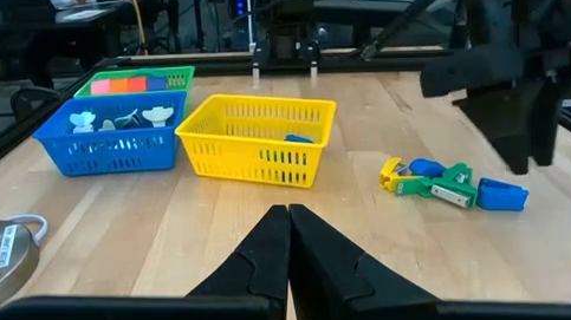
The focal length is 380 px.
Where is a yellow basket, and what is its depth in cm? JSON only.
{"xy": [284, 164], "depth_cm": 36.8}
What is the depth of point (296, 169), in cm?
36.8
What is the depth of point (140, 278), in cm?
28.9
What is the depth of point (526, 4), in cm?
28.9
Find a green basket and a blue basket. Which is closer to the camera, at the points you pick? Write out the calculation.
Green basket: pixel (179, 74), depth ≈ 58.6 cm
Blue basket: pixel (140, 149), depth ≈ 40.9 cm
Compare the depths: 40.9 < 58.6
Closer to the camera: blue basket
